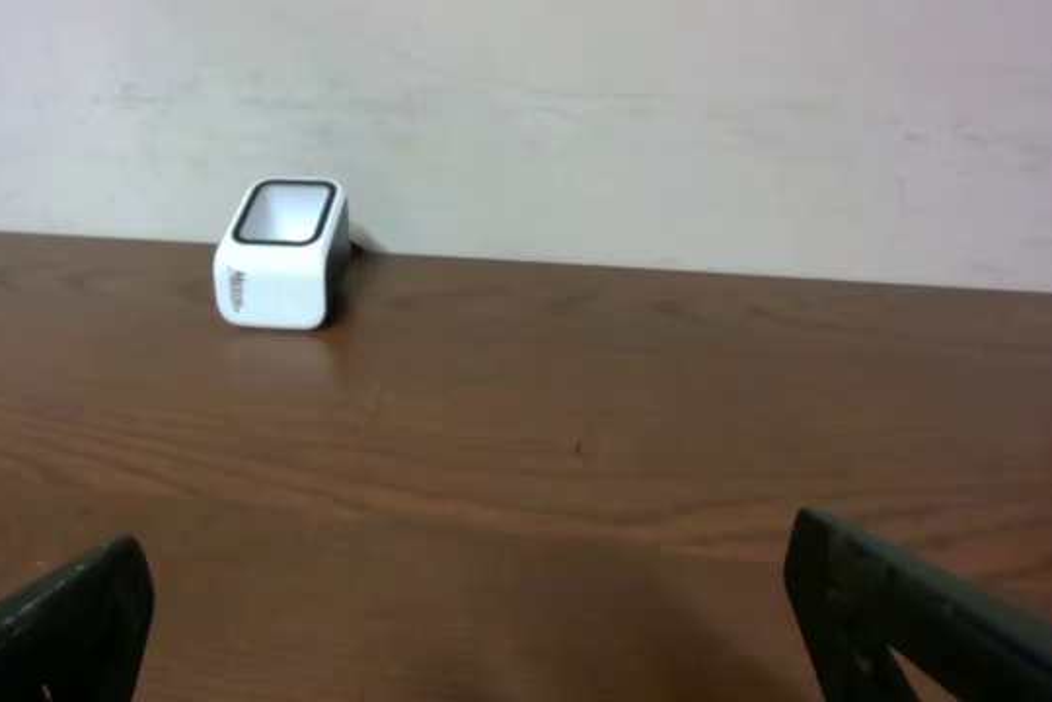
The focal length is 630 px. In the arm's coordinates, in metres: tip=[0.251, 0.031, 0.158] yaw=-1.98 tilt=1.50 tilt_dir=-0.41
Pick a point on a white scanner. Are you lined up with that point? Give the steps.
White scanner: at (283, 254)
Where the gripper would land, going straight down: below the image
Offset right in the image: about -0.129 m
Offset up in the image: about 0.378 m
Image right, in the arm's axes = (cos(yaw), sin(yaw)) = (cos(-1.98), sin(-1.98)) = (-0.398, -0.917)
Image up, in the arm's axes = (-sin(yaw), cos(yaw)) = (0.917, -0.398)
Move = offset right * image right + offset up * image up = -0.129 * (-0.398, -0.917) + 0.378 * (0.917, -0.398) = (0.398, -0.032) m
Goal = tip + move = (0.251, 0.031) + (0.398, -0.032) = (0.649, -0.001) m
Distance to move = sqrt(0.398^2 + (-0.032)^2) = 0.399 m
Lined up (within 0.02 m)? 0.399 >= 0.02, so no
